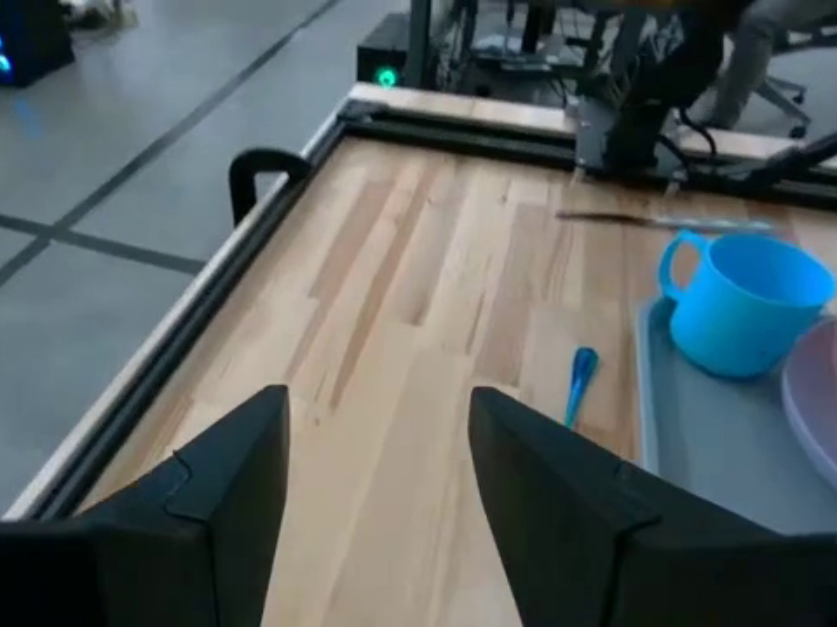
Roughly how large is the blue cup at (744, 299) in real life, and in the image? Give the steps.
True size ≈ 11.5 cm
Endpoints: (741, 377), (748, 236)
Apparent size = sqrt((748 - 741)^2 + (377 - 236)^2) = 141 px
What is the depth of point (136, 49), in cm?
358.9
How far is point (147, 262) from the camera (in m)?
1.939
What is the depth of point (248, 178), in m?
0.681
